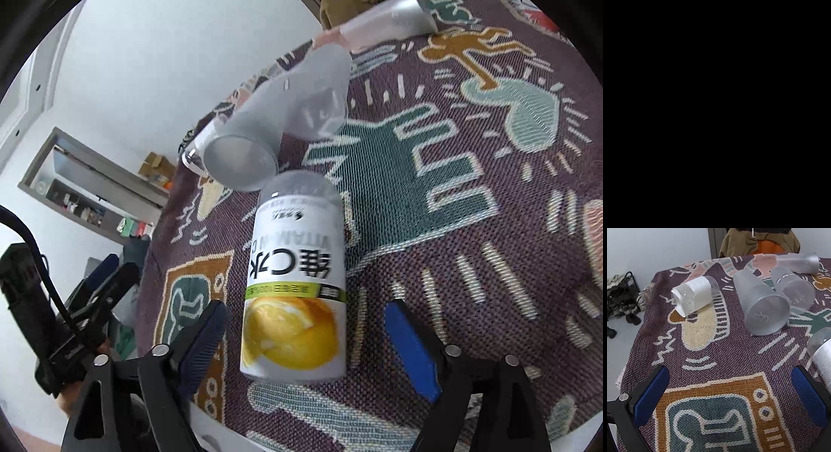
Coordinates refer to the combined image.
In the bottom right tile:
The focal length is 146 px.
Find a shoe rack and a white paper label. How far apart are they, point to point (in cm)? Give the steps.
Shoe rack: at (614, 296), depth: about 135.5 cm
White paper label: at (694, 295), depth: about 29.1 cm
Gap across the image: about 135.4 cm
Depth gap = 135.5 - 29.1 = 106.4 cm
Straight-line distance = sqrt(gap across the image^2 + depth gap^2) = sqrt(135.4^2 + 106.4^2) = 172.2 cm
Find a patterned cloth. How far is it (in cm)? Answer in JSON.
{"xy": [719, 372], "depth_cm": 21.7}
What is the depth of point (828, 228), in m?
0.780
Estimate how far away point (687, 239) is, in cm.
137.2
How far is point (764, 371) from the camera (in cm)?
21.4
